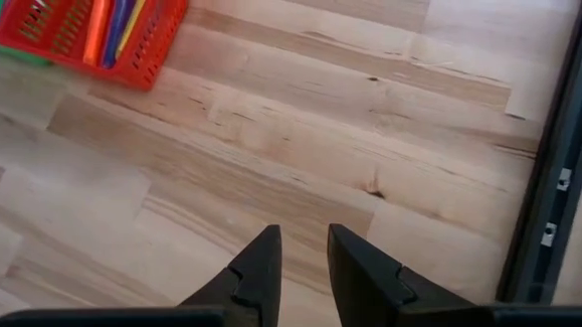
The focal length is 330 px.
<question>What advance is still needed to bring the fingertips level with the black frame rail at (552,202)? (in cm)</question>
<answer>Looks like 8.6 cm.</answer>
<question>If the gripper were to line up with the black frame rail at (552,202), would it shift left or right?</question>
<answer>Right, judging by the image.</answer>
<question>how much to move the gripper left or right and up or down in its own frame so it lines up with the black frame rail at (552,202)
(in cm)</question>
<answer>It's 15.8 cm to the right and 2.5 cm down in the gripper's frame.</answer>
